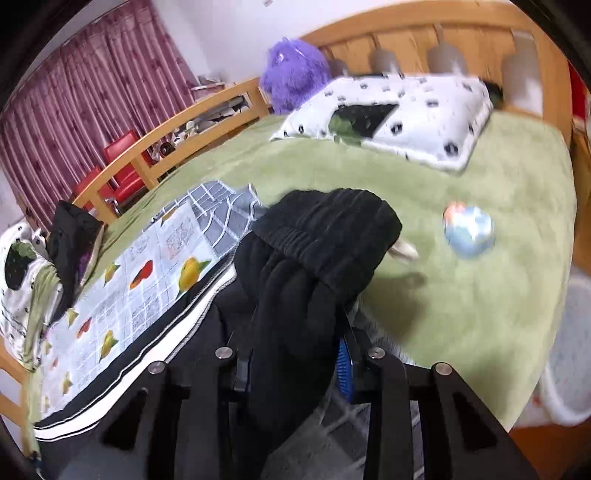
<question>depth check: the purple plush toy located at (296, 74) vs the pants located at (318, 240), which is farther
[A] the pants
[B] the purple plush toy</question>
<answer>[B] the purple plush toy</answer>
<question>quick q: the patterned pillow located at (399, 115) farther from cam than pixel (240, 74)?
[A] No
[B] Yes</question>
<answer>[A] No</answer>
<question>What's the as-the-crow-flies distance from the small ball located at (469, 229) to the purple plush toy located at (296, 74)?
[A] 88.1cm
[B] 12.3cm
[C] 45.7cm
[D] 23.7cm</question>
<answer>[A] 88.1cm</answer>
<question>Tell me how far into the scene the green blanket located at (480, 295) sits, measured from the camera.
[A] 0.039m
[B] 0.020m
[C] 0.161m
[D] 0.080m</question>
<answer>[C] 0.161m</answer>
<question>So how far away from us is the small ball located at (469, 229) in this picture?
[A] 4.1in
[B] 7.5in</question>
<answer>[B] 7.5in</answer>
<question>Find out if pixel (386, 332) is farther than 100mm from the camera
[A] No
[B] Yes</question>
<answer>[B] Yes</answer>
